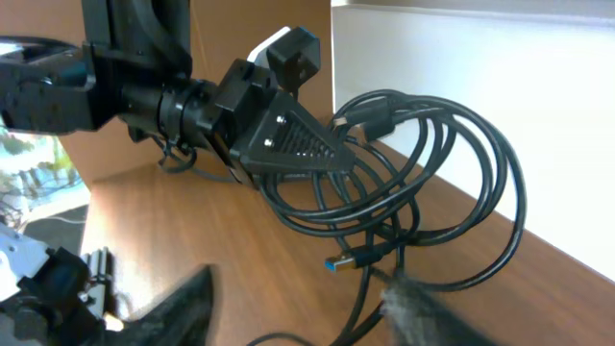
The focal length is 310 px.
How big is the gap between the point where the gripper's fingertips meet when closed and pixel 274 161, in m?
0.137

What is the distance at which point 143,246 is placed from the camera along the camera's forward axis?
0.642 meters

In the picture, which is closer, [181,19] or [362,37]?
[181,19]

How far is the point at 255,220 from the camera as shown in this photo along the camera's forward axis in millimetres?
689

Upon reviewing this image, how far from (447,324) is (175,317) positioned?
5.5cm

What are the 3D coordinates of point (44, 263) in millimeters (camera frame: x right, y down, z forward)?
(-316, 112, 375)

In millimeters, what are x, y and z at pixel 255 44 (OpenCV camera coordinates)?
(-144, -364, 894)

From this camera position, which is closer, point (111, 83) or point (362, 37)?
point (111, 83)

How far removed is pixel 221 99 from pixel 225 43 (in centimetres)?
72.8

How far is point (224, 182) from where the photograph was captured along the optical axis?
827mm

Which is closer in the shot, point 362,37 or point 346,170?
point 346,170

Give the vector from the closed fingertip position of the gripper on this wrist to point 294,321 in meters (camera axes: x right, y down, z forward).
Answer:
(-0.016, 0.197, 0.387)

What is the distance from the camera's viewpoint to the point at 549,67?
490 millimetres

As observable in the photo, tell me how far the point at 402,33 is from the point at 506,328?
635mm

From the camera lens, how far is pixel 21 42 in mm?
246

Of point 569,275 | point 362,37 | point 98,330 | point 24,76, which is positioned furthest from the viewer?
point 362,37

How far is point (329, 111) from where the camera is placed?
1.144 m

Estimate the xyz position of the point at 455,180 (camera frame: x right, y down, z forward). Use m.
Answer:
(0.354, 0.020, 0.730)

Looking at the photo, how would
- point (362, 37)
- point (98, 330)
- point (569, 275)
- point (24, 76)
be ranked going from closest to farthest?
point (24, 76) < point (98, 330) < point (569, 275) < point (362, 37)

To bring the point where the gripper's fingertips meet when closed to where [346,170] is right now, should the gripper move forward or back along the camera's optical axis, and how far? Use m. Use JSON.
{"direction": "forward", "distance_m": 0.135}

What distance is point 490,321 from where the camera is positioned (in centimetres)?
45.7

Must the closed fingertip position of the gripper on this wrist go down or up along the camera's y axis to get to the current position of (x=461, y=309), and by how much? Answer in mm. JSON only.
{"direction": "down", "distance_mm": 178}

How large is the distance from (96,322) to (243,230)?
29.1 cm

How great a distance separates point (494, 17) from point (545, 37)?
9.5cm

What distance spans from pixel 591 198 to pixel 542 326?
0.217 meters

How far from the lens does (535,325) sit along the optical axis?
1.465 feet

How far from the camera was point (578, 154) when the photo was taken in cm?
48.7
